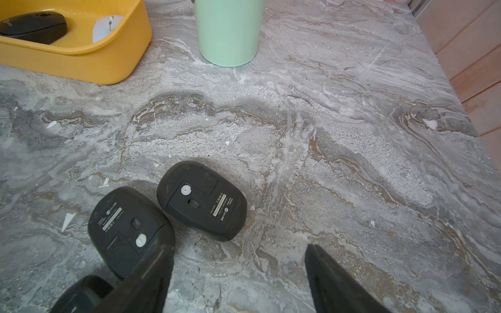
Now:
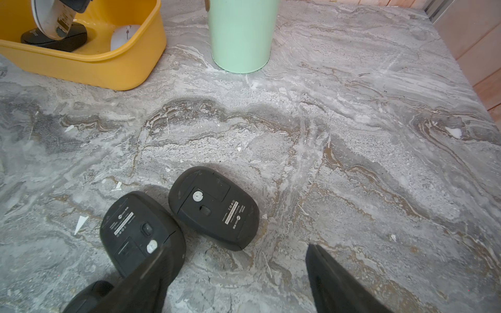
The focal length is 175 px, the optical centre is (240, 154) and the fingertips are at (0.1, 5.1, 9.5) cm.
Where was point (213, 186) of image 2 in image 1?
[201, 180]
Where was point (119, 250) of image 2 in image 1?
[108, 244]
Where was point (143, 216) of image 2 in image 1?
[132, 211]
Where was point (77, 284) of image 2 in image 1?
[67, 280]
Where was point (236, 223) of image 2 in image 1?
[224, 214]
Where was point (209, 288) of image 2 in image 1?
[199, 277]
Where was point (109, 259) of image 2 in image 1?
[99, 255]
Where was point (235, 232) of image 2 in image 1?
[223, 223]
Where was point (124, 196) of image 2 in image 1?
[111, 192]
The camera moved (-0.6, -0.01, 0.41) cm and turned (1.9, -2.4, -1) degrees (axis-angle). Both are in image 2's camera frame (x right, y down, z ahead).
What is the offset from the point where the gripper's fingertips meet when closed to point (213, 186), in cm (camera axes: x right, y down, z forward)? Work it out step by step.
In image 1: (201, 180)
Lens distortion: small
Without the rotation = (201, 180) rotated by (-1.9, 2.4, 1) degrees = (208, 185)
Parallax in x = 208 - 213 = -5 px, too small to triangulate
Estimated depth ≈ 18.9 cm
Right of the camera ≈ -2.9 cm
Down from the camera ≈ 3.3 cm
Offset = (right, down, depth) - fingertips = (-2.9, 3.3, 18.9) - (0.1, 5.1, 9.5) = (-3.0, -1.8, 9.4) cm
Between the fingers? no
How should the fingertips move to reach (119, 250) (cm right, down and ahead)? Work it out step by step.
In image 1: (108, 244)
Lens distortion: small
Without the rotation = (108, 244) rotated by (-1.9, 2.4, 1) degrees = (115, 246)
Parallax in x = 115 - 119 = -4 px, too small to triangulate
Estimated depth ≈ 16.1 cm
Right of the camera ≈ -11.1 cm
Down from the camera ≈ 8.2 cm
Offset = (right, down, depth) - fingertips = (-11.1, 8.2, 16.1) - (0.1, 5.1, 9.5) = (-11.2, 3.1, 6.6) cm
Between the fingers? no
